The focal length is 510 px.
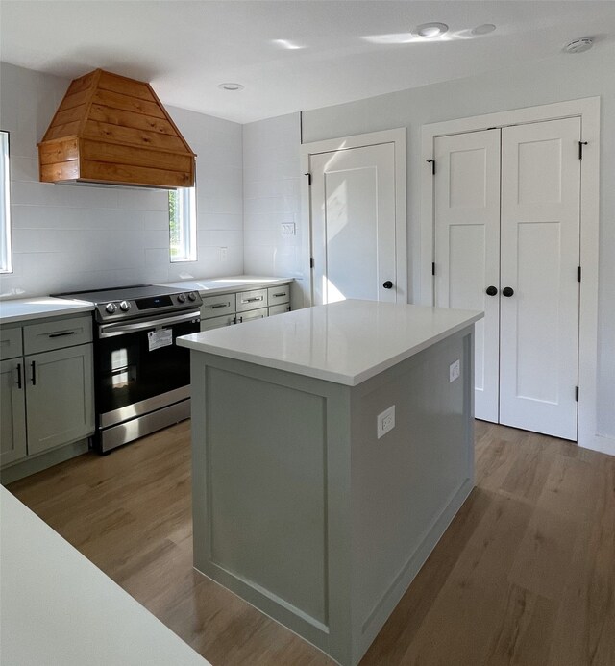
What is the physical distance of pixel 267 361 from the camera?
1.64m

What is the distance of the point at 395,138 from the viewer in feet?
12.4

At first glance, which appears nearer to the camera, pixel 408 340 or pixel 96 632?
pixel 96 632

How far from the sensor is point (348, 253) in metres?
4.19

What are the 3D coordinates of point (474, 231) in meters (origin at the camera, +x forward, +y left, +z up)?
(3.51, -1.15, 0.70)

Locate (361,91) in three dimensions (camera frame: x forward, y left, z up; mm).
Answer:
(3742, -400, 1775)

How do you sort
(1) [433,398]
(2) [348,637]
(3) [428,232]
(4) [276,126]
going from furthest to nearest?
(4) [276,126] → (3) [428,232] → (1) [433,398] → (2) [348,637]

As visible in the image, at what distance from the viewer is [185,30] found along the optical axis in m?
2.65

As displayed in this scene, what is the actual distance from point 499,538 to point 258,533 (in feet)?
3.71

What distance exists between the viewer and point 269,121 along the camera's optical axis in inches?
180

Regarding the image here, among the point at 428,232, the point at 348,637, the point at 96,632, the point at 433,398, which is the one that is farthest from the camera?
the point at 428,232

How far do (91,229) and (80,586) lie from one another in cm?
346

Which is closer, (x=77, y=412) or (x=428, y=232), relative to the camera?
(x=77, y=412)

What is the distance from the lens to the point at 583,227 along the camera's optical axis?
10.1 feet

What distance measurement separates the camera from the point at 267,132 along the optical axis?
4.60 metres

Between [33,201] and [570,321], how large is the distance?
3.53 m

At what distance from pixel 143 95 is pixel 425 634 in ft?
11.3

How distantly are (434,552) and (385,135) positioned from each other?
9.59 ft

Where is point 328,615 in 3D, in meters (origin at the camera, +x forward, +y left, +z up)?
(1.65, -0.07, -0.92)

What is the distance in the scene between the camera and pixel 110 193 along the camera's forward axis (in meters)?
3.72

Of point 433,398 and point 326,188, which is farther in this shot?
point 326,188

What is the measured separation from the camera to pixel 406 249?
3.84 meters

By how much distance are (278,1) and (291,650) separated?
2657 mm
